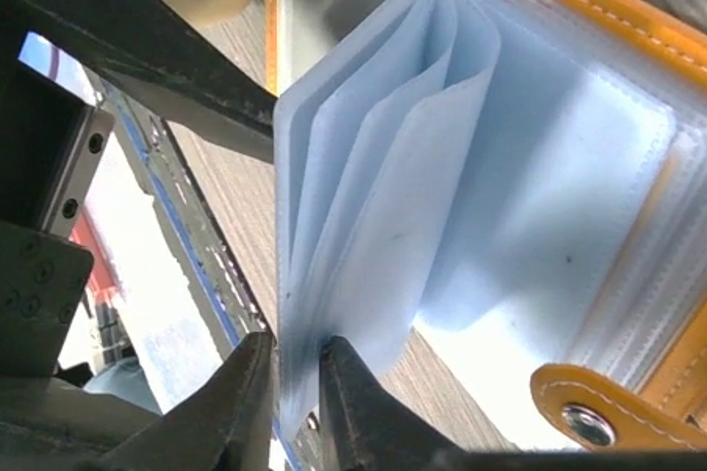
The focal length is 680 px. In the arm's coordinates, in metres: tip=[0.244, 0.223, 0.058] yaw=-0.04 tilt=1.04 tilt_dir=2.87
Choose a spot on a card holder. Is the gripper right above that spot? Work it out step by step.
Card holder: at (662, 182)
Going straight down, the gripper lands at: (473, 271)
Offset right in the image ≈ 0.045 m
Offset up in the image ≈ 0.055 m
Image right, in the arm's axes = (cos(yaw), sin(yaw)) = (cos(-0.04), sin(-0.04)) = (0.999, -0.040)
Image up, in the arm's axes = (-sin(yaw), cos(yaw)) = (0.040, 0.999)
Move = offset right × image right + offset up × image up = 0.045 × (0.999, -0.040) + 0.055 × (0.040, 0.999) = (0.047, 0.053) m
Target = tip + move = (0.244, 0.223) + (0.047, 0.053) = (0.291, 0.276) m
Length of the move = √(0.047² + 0.053²) = 0.071 m
Lined up (within 0.02 m)? 0.071 ≥ 0.02, so no
